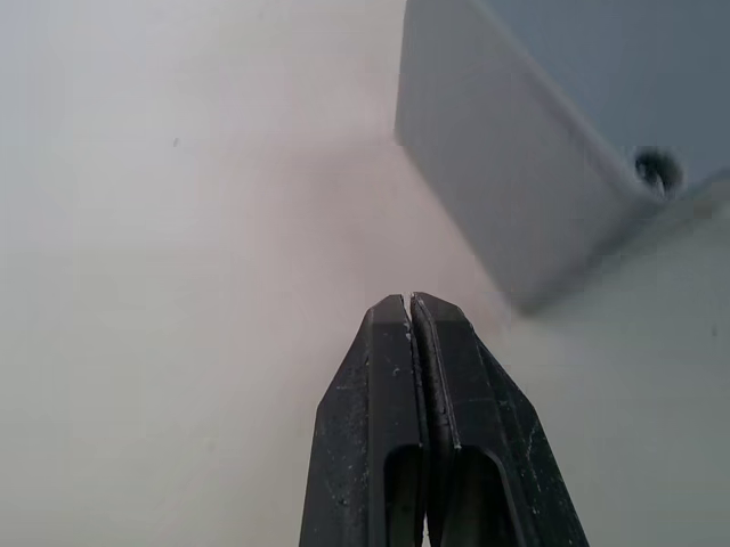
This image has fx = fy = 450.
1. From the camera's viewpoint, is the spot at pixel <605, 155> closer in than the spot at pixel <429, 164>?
yes
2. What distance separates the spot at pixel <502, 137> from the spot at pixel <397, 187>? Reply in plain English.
About 4.3 centimeters.
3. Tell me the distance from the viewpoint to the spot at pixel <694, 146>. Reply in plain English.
6.8 centimeters from the camera.
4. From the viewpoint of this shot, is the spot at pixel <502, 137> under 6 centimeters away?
no
